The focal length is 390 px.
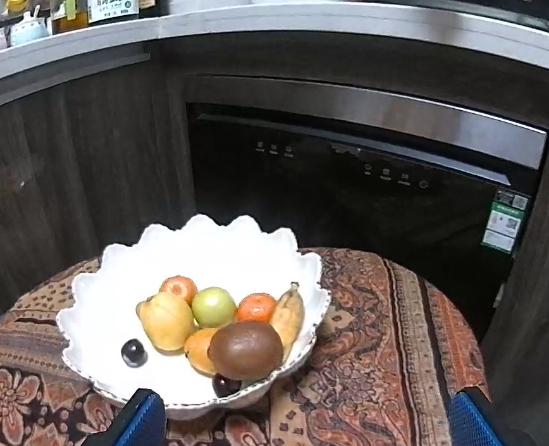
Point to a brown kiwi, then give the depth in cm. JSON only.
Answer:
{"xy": [245, 349], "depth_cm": 30.3}

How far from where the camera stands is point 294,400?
33.6cm

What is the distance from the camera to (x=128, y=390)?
1.096 feet

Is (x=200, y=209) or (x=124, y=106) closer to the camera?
(x=124, y=106)

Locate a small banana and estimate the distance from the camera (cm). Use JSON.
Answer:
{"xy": [289, 314], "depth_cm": 37.4}

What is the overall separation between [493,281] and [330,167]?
293 mm

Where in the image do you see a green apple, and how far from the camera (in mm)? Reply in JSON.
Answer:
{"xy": [214, 306], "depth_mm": 393}

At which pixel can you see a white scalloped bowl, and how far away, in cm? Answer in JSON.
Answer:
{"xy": [92, 302], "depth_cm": 40.8}

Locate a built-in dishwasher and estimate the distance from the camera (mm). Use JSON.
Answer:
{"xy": [363, 188], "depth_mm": 562}

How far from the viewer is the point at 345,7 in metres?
0.43

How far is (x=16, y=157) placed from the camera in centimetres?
49.1

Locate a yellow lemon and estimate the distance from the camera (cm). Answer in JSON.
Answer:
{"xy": [166, 321], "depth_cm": 36.3}

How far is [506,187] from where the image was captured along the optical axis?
0.43m

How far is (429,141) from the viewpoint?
47.6cm

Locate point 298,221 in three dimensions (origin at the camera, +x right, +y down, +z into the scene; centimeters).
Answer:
(4.1, -0.2, 66.4)

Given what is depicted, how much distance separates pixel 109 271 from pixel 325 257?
0.29 m

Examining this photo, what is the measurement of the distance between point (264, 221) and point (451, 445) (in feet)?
1.66

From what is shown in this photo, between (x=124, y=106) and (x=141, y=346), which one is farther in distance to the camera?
(x=124, y=106)

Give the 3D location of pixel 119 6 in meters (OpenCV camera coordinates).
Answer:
(-0.294, -0.416, 0.612)

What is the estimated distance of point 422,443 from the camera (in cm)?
28.3

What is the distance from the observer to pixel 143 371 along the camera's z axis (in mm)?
366

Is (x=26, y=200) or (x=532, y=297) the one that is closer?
(x=532, y=297)

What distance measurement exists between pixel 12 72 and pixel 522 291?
0.78 metres
